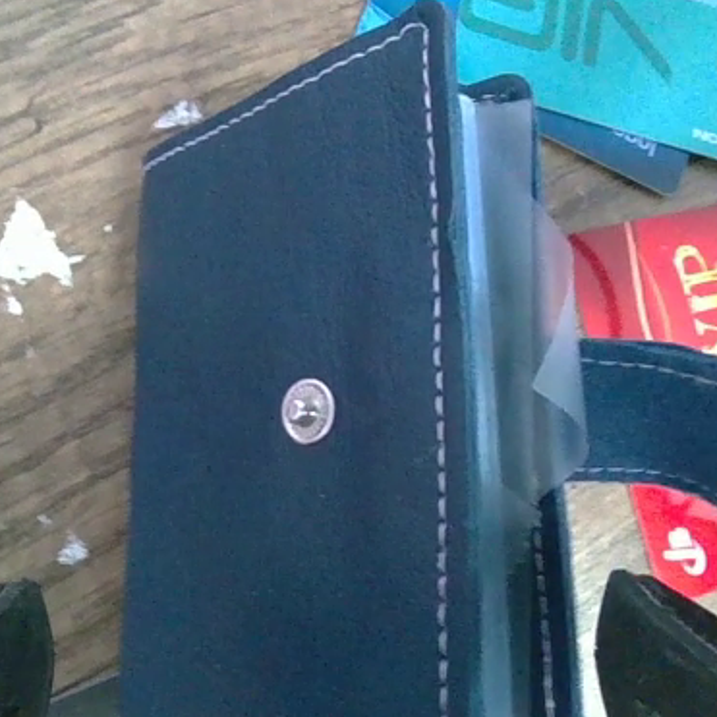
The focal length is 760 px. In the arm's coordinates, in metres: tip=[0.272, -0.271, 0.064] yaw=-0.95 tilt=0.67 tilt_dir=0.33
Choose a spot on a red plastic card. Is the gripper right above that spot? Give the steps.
Red plastic card: at (671, 292)
Going straight down, the gripper lands at: (325, 624)
Offset right in the image ≈ 0.096 m
Offset up in the image ≈ 0.063 m
Image right, in the arm's axes = (cos(yaw), sin(yaw)) = (cos(-0.95), sin(-0.95)) = (0.582, -0.813)
Image up, in the arm's axes = (-sin(yaw), cos(yaw)) = (0.813, 0.582)
Move = offset right × image right + offset up × image up = 0.096 × (0.582, -0.813) + 0.063 × (0.813, 0.582) = (0.107, -0.041) m
Goal = tip + move = (0.272, -0.271) + (0.107, -0.041) = (0.379, -0.312) m
Length of the move = √(0.107² + (-0.041)²) = 0.115 m
Lined up (within 0.02 m)? 0.115 ≥ 0.02, so no
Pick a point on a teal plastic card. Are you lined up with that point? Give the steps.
Teal plastic card: at (605, 24)
Going straight down, the gripper lands at: (325, 624)
Offset right in the image ≈ 0.082 m
Offset up in the image ≈ 0.129 m
Image right, in the arm's axes = (cos(yaw), sin(yaw)) = (cos(-0.95), sin(-0.95)) = (0.582, -0.813)
Image up, in the arm's axes = (-sin(yaw), cos(yaw)) = (0.813, 0.582)
Move = offset right × image right + offset up × image up = 0.082 × (0.582, -0.813) + 0.129 × (0.813, 0.582) = (0.153, 0.008) m
Goal = tip + move = (0.272, -0.271) + (0.153, 0.008) = (0.425, -0.263) m
Length of the move = √(0.153² + 0.008²) = 0.153 m
Lined up (within 0.02 m)? 0.153 ≥ 0.02, so no
